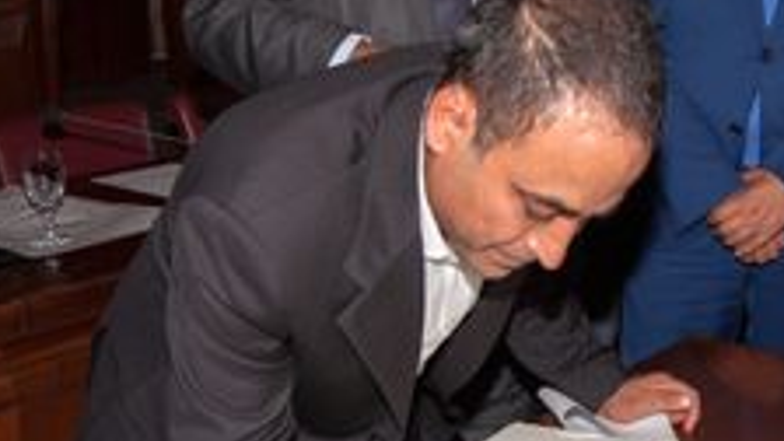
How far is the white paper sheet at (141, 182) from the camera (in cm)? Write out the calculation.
Edges: (90, 182), (179, 171)
Actual span across the line of sight ≈ 16.4 cm
Span in pixels = √((179 − 90)² + (182 − 171)²) = 90 px
Focal length ≈ 1340 px
Distance = focal length × actual span ÷ span in pixels = 1340 × 16.4 ÷ 90 = 244.2 cm
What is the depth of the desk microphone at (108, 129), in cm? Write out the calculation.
Edges: (42, 121), (191, 142)
Actual span across the line of sight ≈ 29.4 cm
Span in pixels = √((191 − 42)² + (142 − 121)²) = 150 px
Distance = focal length × actual span ÷ span in pixels = 1340 × 29.4 ÷ 150 = 262.6 cm
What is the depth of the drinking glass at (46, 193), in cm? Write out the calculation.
Edges: (43, 148), (43, 250)
Actual span across the line of sight ≈ 15.7 cm
Span in pixels = 250 − 148 = 102 px
Distance = focal length × actual span ÷ span in pixels = 1340 × 15.7 ÷ 102 = 206.3 cm
